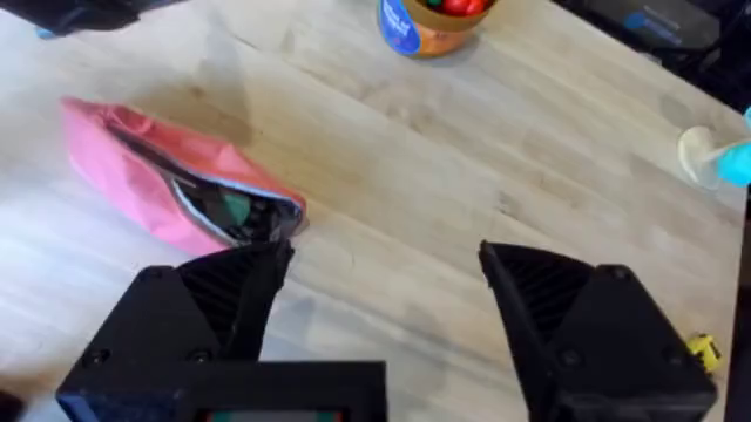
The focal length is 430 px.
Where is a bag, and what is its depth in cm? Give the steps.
Location: (183, 183)
Edges: (157, 235), (193, 131)
Size in the image = sqrt((193 - 157)^2 + (235 - 131)^2) = 110 px
True size: about 9.9 cm
Distance = focal length * true size / size in the image = 430 * 9.9 / 110 = 38.7 cm
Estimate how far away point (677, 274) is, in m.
0.588
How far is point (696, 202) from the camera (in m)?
0.631
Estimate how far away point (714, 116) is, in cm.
69.1
